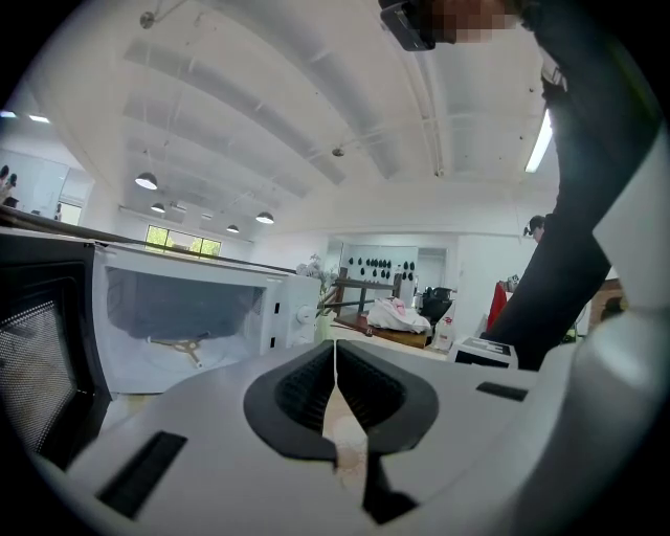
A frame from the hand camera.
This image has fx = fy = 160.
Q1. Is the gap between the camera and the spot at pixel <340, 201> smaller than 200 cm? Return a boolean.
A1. false

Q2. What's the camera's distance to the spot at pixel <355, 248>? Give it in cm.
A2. about 558 cm

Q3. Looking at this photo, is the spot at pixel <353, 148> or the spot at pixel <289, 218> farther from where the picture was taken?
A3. the spot at pixel <289, 218>

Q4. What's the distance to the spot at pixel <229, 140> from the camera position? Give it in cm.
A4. about 255 cm

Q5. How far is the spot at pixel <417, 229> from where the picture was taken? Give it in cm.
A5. about 294 cm

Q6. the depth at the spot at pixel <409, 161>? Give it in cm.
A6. about 273 cm

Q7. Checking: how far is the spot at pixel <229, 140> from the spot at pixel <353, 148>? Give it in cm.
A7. about 268 cm

